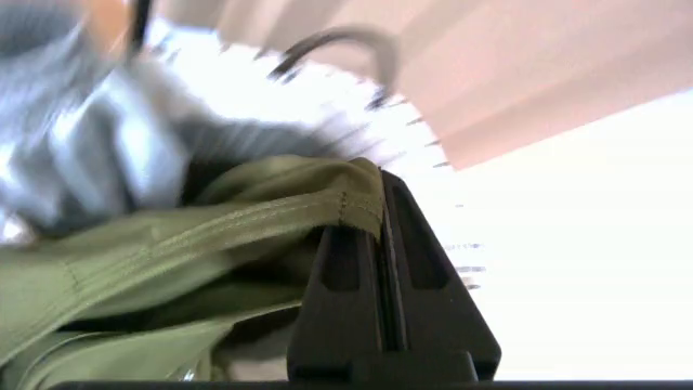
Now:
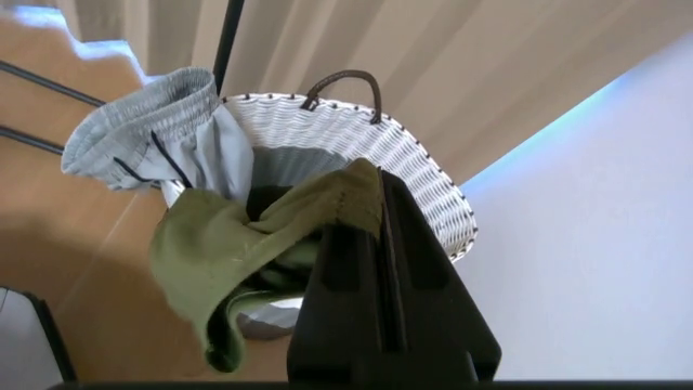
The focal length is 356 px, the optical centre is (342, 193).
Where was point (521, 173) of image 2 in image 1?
[539, 185]
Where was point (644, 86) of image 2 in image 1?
out of view
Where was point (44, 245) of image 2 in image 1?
out of view
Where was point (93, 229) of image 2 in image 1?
out of view
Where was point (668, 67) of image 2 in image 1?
out of view
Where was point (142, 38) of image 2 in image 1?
out of view
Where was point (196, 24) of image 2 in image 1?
out of view
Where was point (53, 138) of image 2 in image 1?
out of view
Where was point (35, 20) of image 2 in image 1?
out of view
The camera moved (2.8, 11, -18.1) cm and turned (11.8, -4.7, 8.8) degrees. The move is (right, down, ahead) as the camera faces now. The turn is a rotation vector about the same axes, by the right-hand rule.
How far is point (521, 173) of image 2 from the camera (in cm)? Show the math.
Same point in image 1: (539, 185)
Lens distortion: small
Corrected for the turn = (539, 185) rotated by (-11.8, 4.7, -8.8) degrees = (583, 226)
Shift in x = 583 - 521 = 62 px
Pixels from centre = 583 - 342 = 241 px
Depth = (focal length · move right - pixels from centre · move ahead) / shift = (356 · 2.8 - 241 · (-18.1)) / 62 = (996.8 - (-4362.1)) / 62 = 5358.9 / 62 = 86.4 cm
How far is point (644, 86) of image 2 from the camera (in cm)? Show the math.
Same point in image 1: out of view, so can't triangulate
Depth by eye ≈ 66.7 cm
